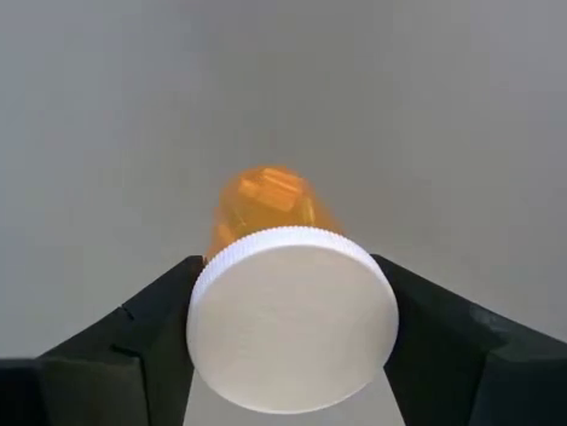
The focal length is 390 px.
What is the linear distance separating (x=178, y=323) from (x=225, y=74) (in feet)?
0.425

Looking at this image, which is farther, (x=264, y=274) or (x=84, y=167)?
(x=84, y=167)

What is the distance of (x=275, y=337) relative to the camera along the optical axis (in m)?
0.083

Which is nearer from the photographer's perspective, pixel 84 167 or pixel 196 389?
pixel 84 167

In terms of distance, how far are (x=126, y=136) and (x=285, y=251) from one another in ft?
0.449

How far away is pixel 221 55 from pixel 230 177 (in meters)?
0.055

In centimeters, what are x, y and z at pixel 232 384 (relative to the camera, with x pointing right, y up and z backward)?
(-1.1, -3.7, -8.6)

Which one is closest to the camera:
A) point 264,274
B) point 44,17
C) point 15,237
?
point 264,274

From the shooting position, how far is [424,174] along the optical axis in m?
0.184

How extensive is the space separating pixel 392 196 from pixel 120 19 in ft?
0.484

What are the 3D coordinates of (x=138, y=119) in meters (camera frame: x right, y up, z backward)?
(-0.069, 0.044, -0.181)

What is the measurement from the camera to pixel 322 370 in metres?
0.087

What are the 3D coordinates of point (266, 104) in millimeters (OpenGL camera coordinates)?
(-8, 49, -178)

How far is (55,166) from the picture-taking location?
0.187 metres

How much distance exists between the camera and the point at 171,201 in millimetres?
190

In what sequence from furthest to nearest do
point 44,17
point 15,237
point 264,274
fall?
point 15,237, point 44,17, point 264,274

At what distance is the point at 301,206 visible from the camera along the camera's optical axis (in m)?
0.142

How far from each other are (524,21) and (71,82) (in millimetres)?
200

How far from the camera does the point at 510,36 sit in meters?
0.170

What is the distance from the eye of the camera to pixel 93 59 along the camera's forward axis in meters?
0.175

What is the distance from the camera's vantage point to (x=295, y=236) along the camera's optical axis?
79mm

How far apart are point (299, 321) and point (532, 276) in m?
0.159
